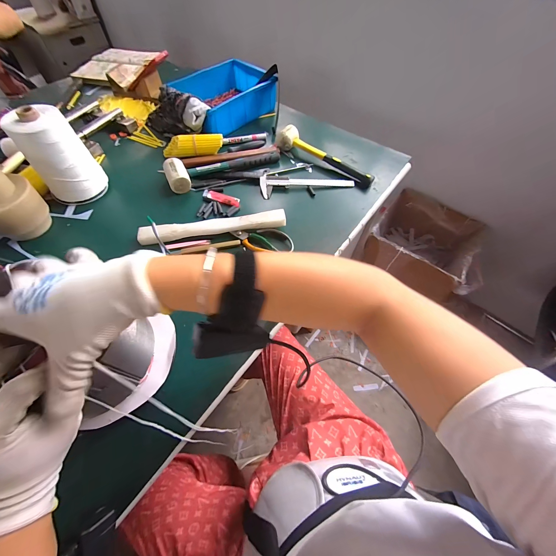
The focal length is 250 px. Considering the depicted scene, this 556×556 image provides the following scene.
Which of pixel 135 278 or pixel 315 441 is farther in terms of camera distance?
pixel 315 441

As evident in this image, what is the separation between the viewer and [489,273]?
1228 mm

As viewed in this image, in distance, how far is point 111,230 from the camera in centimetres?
54.8

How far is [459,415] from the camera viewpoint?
0.161 m

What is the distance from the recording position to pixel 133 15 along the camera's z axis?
64.93 inches

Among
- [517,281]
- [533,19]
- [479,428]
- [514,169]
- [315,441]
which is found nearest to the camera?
[479,428]

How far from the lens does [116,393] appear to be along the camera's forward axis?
307 millimetres

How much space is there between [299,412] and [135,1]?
2.459 meters

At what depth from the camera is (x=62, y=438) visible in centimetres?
21.6

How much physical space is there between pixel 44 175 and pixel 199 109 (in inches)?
14.78

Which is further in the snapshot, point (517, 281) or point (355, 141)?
point (517, 281)

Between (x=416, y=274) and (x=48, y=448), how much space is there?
1.024m

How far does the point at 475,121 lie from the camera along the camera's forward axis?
41.46 inches

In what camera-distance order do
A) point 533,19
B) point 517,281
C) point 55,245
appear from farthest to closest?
point 517,281
point 533,19
point 55,245

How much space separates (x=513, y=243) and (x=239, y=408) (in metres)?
1.378

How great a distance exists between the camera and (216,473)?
703 millimetres

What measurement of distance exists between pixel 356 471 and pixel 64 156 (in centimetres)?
79.4

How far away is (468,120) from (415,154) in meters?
0.256

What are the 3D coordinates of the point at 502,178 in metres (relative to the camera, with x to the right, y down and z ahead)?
(0.949, -0.422, 1.064)

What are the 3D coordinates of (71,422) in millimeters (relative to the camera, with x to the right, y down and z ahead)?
(-179, 125, 218)

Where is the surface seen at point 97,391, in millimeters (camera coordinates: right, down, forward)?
(-196, 123, 272)

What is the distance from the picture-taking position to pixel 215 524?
0.468m

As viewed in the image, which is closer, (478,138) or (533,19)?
(533,19)
